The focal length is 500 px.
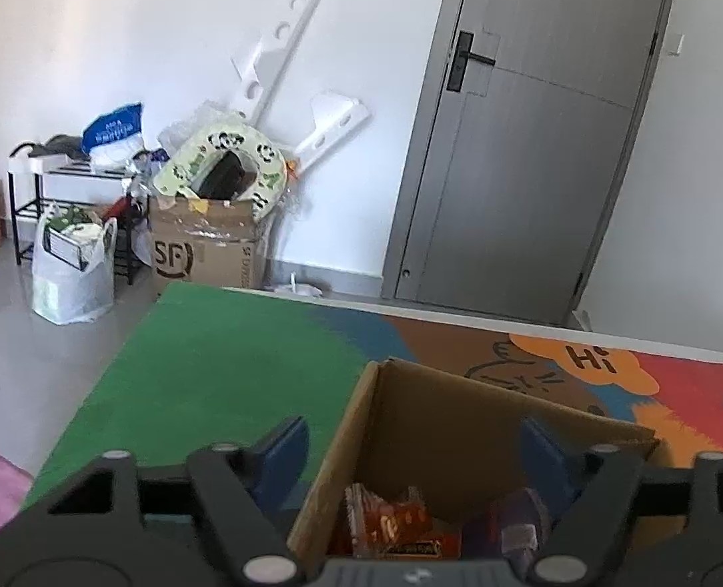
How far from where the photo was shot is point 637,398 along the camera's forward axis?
1.368 ft

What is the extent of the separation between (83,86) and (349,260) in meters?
1.348

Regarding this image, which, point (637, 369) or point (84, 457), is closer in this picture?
point (84, 457)

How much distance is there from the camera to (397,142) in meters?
1.767

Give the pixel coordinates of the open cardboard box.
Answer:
(355, 448)

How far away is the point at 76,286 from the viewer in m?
1.485

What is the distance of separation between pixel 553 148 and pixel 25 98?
2.232 metres

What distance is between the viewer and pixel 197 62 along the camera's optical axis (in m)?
1.635

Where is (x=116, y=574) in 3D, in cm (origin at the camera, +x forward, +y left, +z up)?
(5.4, 3.5, -3.8)

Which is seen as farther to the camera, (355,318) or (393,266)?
(393,266)

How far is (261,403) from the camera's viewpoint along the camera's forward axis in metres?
0.344

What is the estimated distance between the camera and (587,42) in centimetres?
155.7

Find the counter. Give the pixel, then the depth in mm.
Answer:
(208, 368), 368 mm

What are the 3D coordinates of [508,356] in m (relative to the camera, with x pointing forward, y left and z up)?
(0.456, -0.139, -0.060)

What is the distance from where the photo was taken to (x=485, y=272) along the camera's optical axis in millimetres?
2007

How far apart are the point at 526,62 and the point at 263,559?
189.0 cm

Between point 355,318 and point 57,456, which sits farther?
point 355,318

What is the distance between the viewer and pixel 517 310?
2.081 meters

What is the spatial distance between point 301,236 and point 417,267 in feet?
1.584
